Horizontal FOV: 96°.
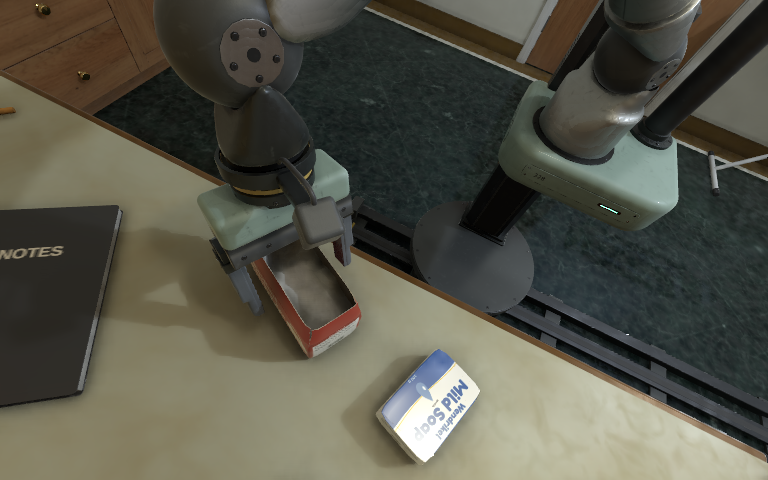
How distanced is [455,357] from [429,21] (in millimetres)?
2517

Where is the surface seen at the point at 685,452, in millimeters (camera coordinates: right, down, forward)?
(334, 235, 385)

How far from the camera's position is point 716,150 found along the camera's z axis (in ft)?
6.974

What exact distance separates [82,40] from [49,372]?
60.19 inches

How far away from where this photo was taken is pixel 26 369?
0.314 metres

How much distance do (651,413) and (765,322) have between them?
5.680 ft

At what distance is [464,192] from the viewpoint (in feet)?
5.241

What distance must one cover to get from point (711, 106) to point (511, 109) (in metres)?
1.179

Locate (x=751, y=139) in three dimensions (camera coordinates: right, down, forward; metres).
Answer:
(2.180, -0.596, 2.063)

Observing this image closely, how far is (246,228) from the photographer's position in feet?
0.829

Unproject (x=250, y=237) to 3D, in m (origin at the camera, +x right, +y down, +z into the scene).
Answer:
(-0.100, -0.002, 0.260)

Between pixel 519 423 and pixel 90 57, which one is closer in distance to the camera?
pixel 519 423

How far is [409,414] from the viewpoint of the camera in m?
0.328

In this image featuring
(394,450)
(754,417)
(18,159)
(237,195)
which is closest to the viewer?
(237,195)

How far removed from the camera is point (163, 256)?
0.402m

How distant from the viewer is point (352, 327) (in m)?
0.370

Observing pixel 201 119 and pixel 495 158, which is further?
pixel 495 158

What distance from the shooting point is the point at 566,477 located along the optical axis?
0.352 metres

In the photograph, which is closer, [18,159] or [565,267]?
[18,159]

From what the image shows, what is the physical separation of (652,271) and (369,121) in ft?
4.829

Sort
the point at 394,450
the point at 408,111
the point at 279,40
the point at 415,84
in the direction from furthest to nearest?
1. the point at 415,84
2. the point at 408,111
3. the point at 394,450
4. the point at 279,40

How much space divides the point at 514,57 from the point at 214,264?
246.3cm

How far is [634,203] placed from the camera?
0.619m
